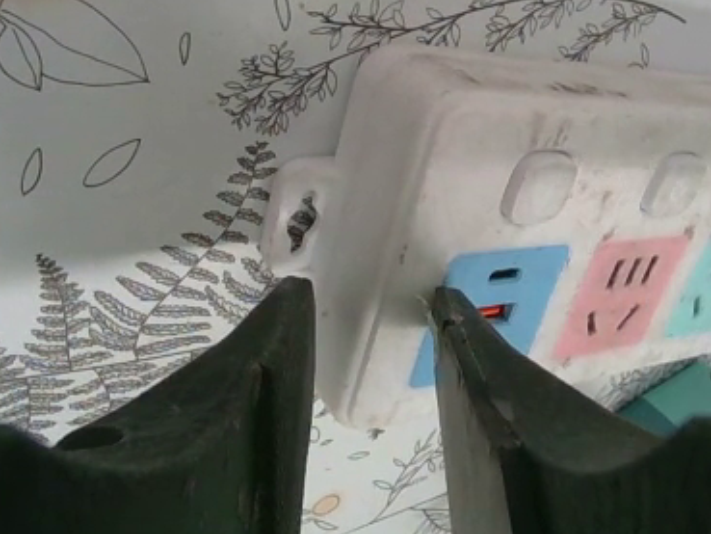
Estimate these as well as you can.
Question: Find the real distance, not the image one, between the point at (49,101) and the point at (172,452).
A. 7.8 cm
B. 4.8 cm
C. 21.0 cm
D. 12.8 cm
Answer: A

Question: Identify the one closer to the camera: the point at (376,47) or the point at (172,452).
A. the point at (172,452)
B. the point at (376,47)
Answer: A

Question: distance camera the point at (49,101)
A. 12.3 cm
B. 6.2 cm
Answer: A

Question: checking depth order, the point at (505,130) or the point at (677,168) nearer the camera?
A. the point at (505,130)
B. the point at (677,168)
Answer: A

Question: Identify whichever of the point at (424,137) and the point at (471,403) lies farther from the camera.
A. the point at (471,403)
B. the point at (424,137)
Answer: B

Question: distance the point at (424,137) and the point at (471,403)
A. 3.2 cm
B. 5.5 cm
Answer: B

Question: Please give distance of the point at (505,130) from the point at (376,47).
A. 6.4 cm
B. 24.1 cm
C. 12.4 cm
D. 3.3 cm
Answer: D

